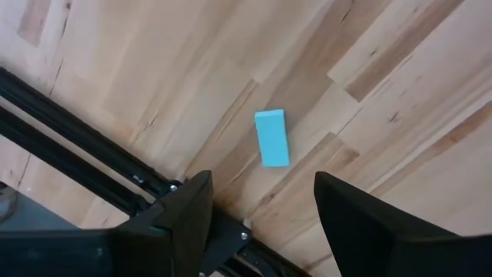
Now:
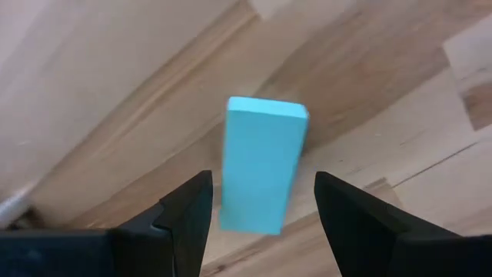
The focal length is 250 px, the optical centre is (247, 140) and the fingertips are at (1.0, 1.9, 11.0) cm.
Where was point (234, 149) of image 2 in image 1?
[261, 131]
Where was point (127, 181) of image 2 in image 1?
[224, 155]
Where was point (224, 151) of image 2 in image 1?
[258, 135]
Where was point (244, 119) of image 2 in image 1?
[261, 119]
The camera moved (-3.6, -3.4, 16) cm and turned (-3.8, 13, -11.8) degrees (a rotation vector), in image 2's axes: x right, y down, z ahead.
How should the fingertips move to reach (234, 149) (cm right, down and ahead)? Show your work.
In image 1: (261, 131)
Lens distortion: small
With the camera's turn undone = (261, 131) rotated by (3.8, -13, 11.8) degrees = (207, 111)
Parallax in y = 111 − 149 = -38 px
Pixels from centre = 111 − 140 = -29 px
Depth = (focal length × move down − pixels from centre × move ahead) / parallax = (250 × (-3.4) − (-29) × 16) / (-38) = (-850 − (-464)) / (-38) = -386 / (-38) = 10.2 cm
Right of the camera = (x − centre x) × depth / focal length = (234 − 247) × 10.2 / 250 = -0.5 cm
Down from the camera = (y − centre y) × depth / focal length = (149 − 140) × 10.2 / 250 = 0.4 cm
Offset = (right, down, depth) − fingertips = (-0.5, 0.4, 10.2) − (1.0, 1.9, 11.0) = (-1.5, -1.5, -0.8) cm
Would closing now pinch that exact spot? maybe
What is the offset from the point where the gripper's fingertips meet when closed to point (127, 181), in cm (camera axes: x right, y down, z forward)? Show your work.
In image 1: (224, 155)
Lens distortion: small
With the camera's turn undone = (224, 155) rotated by (3.8, -13, 11.8) degrees = (164, 127)
Parallax in y = 127 − 181 = -54 px
Pixels from centre = 127 − 140 = -13 px
Depth = (focal length × move down − pixels from centre × move ahead) / parallax = (250 × (-3.4) − (-13) × 16) / (-54) = (-850 − (-208)) / (-54) = -642 / (-54) = 11.9 cm
Right of the camera = (x − centre x) × depth / focal length = (127 − 247) × 11.9 / 250 = -5.7 cm
Down from the camera = (y − centre y) × depth / focal length = (181 − 140) × 11.9 / 250 = 2.0 cm
Offset = (right, down, depth) − fingertips = (-5.7, 2.0, 11.9) − (1.0, 1.9, 11.0) = (-6.7, 0.1, 0.9) cm
Would closing now pinch that exact spot? no
